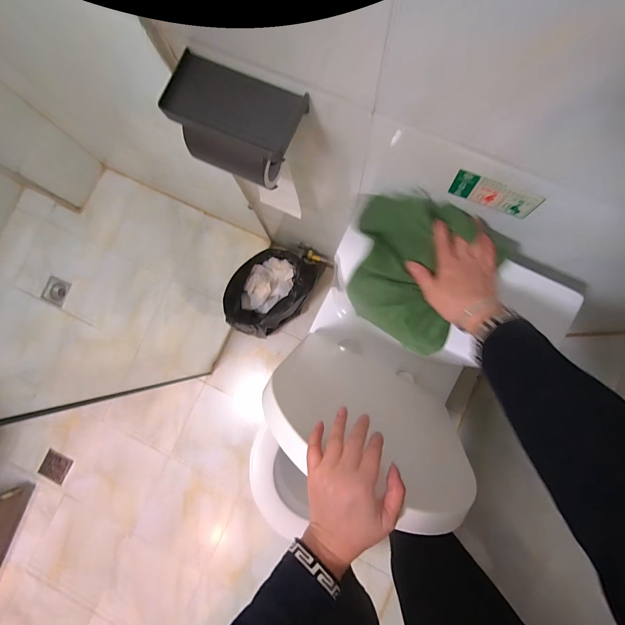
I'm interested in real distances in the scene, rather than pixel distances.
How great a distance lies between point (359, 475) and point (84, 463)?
1013 millimetres

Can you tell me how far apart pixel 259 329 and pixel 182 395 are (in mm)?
352

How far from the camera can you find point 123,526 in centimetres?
98.3

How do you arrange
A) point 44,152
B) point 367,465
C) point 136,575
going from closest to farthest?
1. point 367,465
2. point 44,152
3. point 136,575

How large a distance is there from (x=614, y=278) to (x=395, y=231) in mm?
322

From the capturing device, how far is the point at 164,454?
3.337 ft

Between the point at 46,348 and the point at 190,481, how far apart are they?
59.4 centimetres

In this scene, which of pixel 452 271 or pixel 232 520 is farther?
pixel 232 520

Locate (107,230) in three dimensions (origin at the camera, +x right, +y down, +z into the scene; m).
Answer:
(-0.655, -0.262, 1.070)

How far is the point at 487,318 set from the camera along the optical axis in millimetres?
372

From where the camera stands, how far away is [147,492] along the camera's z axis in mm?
1004

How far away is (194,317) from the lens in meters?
1.030

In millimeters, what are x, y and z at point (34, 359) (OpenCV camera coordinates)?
(-834, 141, 1001)

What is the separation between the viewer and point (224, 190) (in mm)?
926

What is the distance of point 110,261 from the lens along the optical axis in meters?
1.064

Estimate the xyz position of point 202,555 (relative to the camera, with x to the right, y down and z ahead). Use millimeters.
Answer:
(-329, 729, 1002)

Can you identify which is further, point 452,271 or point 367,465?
point 452,271

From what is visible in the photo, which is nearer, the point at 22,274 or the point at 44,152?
the point at 44,152

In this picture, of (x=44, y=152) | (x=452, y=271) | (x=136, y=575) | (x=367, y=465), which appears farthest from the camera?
(x=136, y=575)

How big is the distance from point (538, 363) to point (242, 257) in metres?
0.834

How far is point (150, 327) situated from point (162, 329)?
0.040m

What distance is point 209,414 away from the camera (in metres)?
1.041

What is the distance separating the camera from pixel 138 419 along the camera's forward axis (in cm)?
101.4
